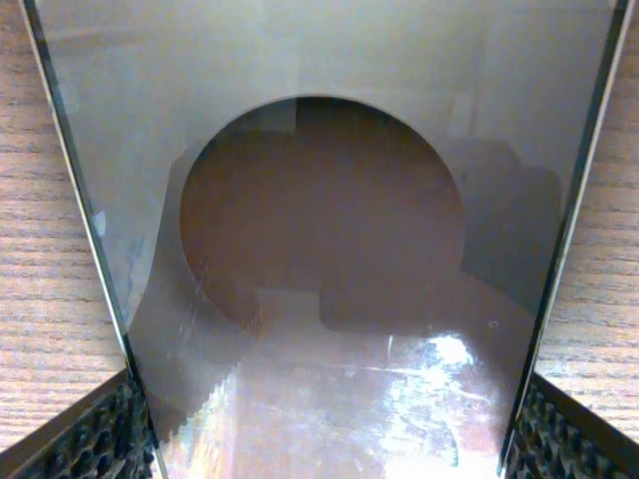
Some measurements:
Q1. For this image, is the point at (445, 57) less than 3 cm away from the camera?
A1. Nope

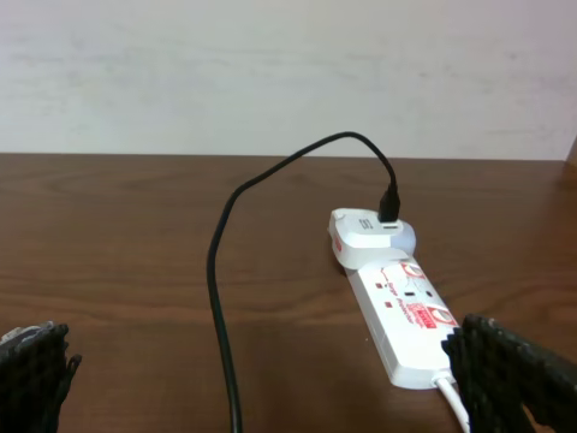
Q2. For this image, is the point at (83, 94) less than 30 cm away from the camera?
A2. Nope

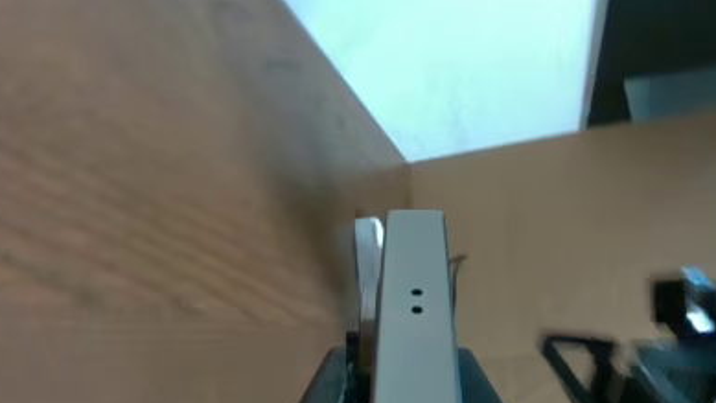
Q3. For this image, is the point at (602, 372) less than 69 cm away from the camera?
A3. Yep

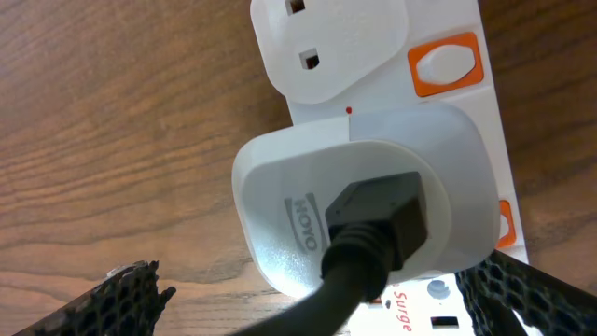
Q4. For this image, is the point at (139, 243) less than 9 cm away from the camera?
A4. Nope

